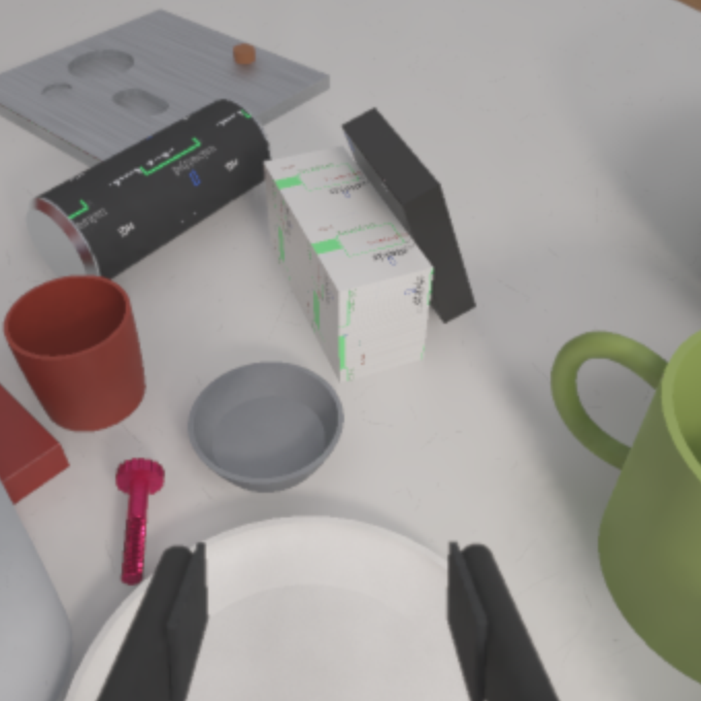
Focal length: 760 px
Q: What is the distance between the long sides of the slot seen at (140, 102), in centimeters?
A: 2.4
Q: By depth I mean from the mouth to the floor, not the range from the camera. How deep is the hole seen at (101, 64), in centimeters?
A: 0.6
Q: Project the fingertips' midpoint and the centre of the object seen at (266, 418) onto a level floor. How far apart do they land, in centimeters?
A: 12.2
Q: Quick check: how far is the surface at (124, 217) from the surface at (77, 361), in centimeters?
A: 10.3
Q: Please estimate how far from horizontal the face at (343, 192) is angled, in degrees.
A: 0
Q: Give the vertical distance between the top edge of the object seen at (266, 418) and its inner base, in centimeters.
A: 1.4
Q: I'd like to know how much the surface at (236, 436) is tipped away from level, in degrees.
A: 0
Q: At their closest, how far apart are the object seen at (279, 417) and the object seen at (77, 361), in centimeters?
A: 3.0
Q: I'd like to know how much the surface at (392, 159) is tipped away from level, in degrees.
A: 20
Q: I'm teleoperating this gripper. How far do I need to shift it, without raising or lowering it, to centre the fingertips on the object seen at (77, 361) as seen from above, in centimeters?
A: 18.5
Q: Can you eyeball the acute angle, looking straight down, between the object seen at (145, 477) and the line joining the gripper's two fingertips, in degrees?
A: 84
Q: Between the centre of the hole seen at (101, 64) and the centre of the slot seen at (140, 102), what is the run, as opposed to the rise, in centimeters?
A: 6.9
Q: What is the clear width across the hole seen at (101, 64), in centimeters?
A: 4.8
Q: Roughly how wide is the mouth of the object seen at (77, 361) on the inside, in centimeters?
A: 4.7
